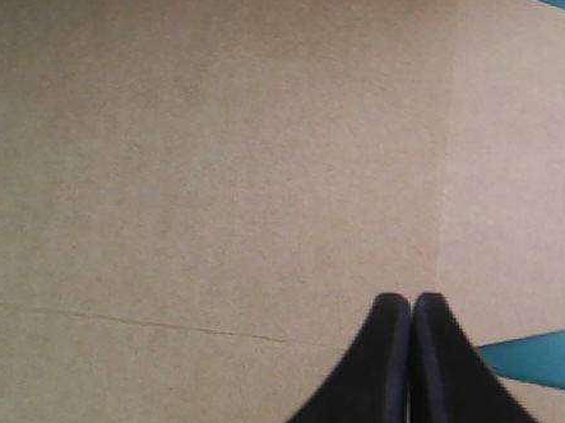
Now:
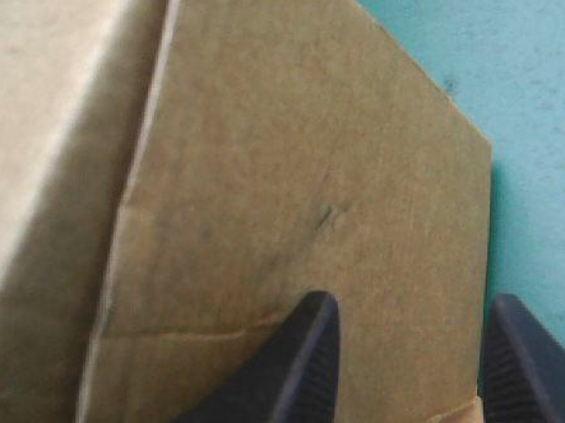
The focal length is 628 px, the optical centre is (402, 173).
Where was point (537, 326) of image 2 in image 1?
on the gripper
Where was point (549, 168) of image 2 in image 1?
out of view
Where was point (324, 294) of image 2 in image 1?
on the gripper
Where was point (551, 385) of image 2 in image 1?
on the gripper
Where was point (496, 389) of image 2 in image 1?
on the gripper
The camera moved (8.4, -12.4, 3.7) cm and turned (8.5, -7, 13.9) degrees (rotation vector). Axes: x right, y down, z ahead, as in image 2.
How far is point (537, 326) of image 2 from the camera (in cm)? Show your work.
Match in image 1: it moves with the camera, so can't triangulate
Depth ≈ 10.4 cm
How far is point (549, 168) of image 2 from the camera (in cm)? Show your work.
Match in image 1: out of view, so can't triangulate
Depth ≈ 26.6 cm
